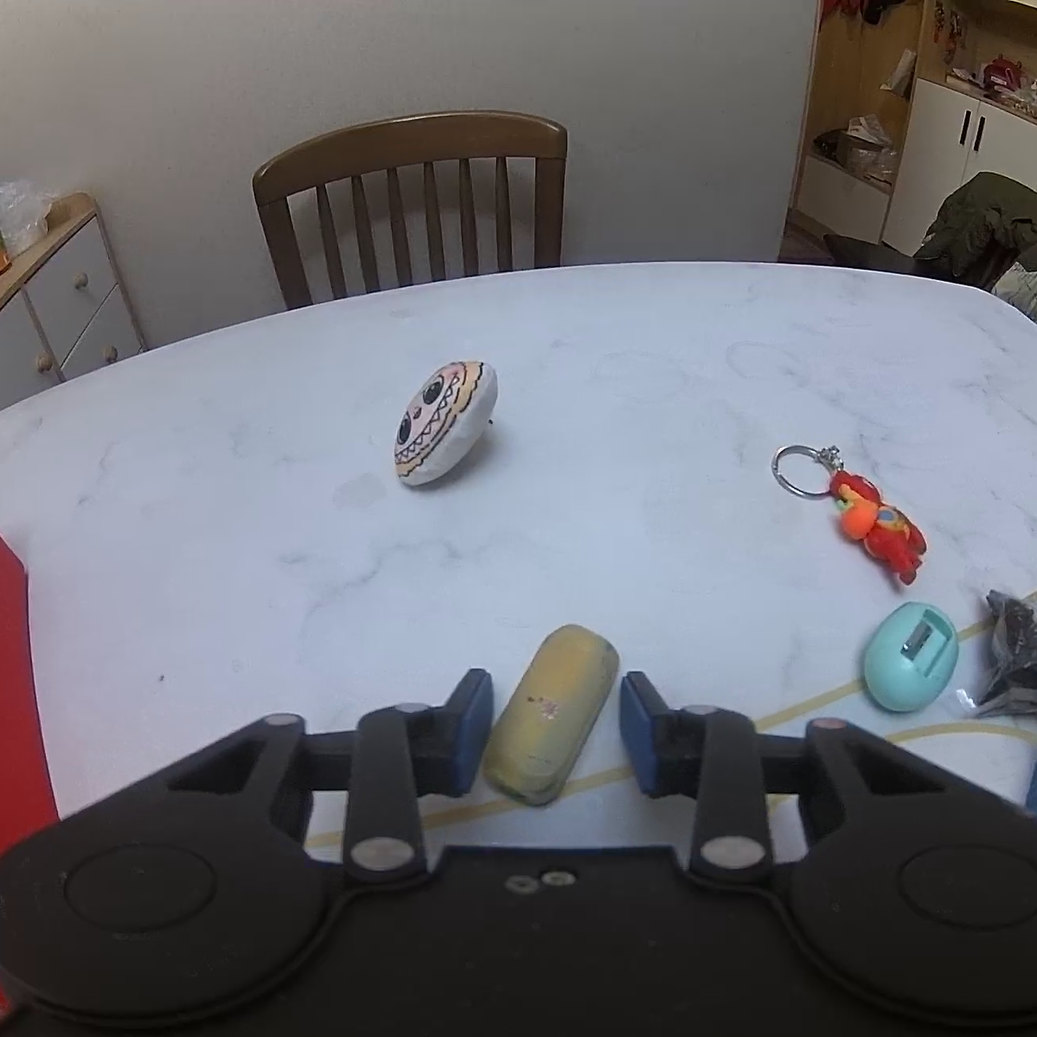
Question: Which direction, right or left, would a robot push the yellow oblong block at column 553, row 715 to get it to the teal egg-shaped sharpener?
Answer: Right.

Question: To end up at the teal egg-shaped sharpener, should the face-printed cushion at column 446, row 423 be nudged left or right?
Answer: Right.

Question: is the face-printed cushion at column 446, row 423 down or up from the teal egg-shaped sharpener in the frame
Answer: Up.

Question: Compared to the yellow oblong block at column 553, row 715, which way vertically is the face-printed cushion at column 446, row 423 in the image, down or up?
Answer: Up.

